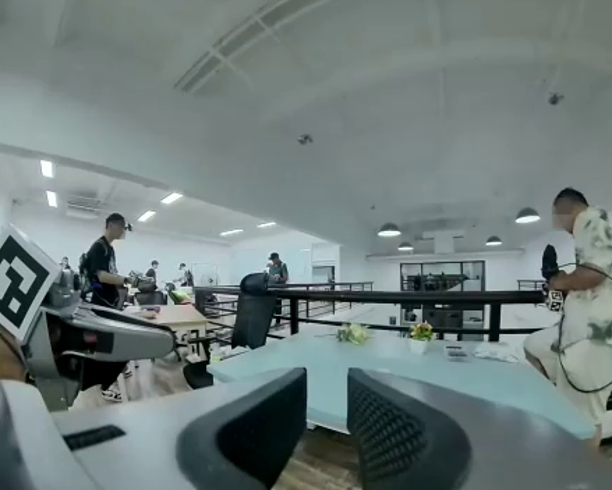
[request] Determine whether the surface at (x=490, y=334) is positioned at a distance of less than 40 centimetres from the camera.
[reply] No.
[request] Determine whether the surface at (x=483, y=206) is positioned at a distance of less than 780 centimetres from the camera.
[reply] Yes.
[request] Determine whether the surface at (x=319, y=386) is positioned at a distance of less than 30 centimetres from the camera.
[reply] No.
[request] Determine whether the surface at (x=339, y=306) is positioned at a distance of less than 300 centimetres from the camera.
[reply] No.
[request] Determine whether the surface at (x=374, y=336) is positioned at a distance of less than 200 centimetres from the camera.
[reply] Yes.
